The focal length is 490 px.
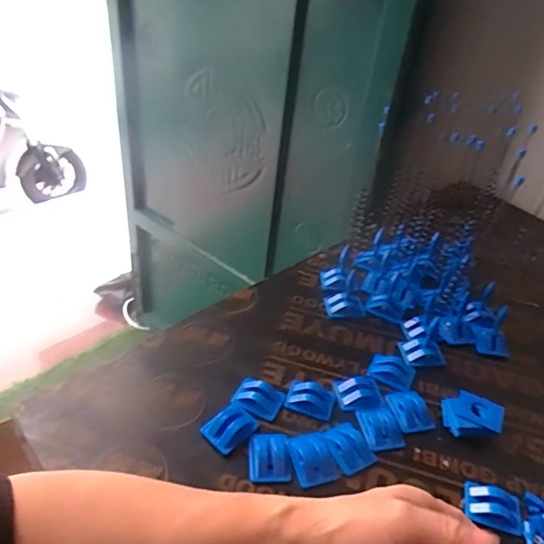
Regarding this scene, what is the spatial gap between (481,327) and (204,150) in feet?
2.53

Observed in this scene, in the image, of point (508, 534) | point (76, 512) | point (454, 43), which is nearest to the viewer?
point (76, 512)

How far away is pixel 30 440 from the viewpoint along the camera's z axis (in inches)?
16.72

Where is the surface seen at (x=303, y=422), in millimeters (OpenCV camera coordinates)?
(30, 141, 461)

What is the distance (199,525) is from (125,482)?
0.205 ft

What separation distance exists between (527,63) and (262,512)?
2.409 feet

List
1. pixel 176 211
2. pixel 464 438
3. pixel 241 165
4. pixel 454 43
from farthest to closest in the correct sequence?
pixel 176 211 > pixel 241 165 > pixel 454 43 > pixel 464 438

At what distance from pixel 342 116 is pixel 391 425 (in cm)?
57.1

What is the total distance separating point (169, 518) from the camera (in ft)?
1.05

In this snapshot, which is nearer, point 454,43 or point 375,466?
point 375,466

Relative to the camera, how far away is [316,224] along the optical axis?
997 mm

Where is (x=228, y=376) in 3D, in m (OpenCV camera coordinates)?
(-0.044, 0.105, 0.495)

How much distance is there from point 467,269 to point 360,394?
0.26 meters

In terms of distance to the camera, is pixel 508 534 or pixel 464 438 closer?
pixel 508 534

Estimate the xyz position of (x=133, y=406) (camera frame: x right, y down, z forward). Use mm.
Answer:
(-128, 125, 456)

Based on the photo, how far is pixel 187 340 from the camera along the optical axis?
0.52 meters

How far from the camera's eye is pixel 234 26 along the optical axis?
122.4 cm

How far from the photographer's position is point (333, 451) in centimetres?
42.9

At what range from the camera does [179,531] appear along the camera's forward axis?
315 mm

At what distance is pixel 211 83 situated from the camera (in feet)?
3.33

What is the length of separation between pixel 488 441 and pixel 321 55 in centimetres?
65.9

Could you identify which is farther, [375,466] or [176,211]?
[176,211]

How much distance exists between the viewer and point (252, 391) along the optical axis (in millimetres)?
469
